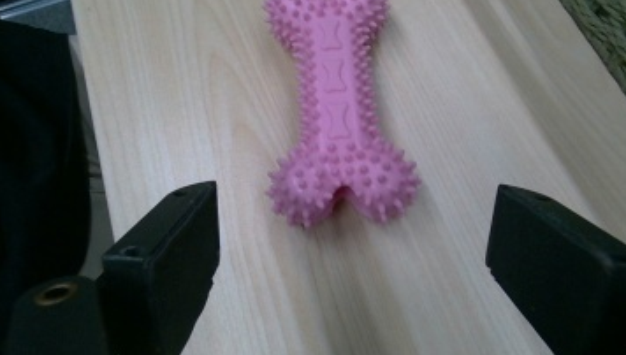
Could you estimate how far the spot at pixel (x=143, y=210) is from the camera? 6.9 in.
Quick one: the spot at pixel (x=282, y=183) or the spot at pixel (x=454, y=120), which is farther out from the camera? The spot at pixel (x=454, y=120).
Can you estimate how far the bone at (x=340, y=97) is from the spot at pixel (x=153, y=134)? 3.7 in.
Tell me which of the bone at (x=340, y=97) and the spot at pixel (x=111, y=122) sits nearer to the lens. The bone at (x=340, y=97).
